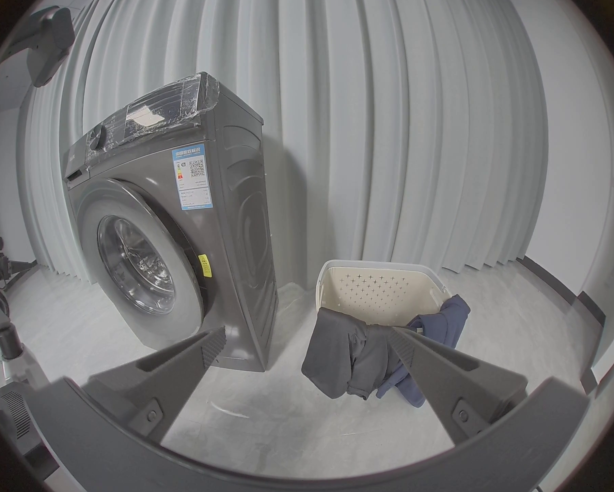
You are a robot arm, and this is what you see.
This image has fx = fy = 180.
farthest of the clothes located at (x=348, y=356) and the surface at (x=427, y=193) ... The surface at (x=427, y=193).
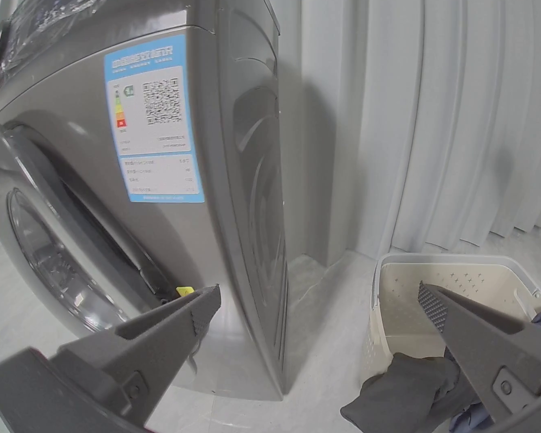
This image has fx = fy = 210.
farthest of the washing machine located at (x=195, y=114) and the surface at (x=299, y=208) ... The surface at (x=299, y=208).
